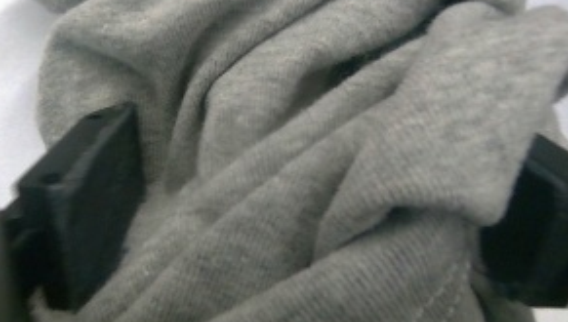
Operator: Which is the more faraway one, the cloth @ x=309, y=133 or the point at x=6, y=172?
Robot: The point at x=6, y=172
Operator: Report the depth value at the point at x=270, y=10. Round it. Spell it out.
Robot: Three inches
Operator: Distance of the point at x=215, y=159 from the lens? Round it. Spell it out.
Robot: Three inches
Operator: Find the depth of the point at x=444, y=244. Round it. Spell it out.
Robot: Two inches
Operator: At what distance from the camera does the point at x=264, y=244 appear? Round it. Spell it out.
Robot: Two inches
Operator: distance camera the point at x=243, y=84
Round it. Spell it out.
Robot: Three inches
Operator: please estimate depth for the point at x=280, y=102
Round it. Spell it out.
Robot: Three inches
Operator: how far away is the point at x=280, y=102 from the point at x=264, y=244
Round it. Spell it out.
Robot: One inch
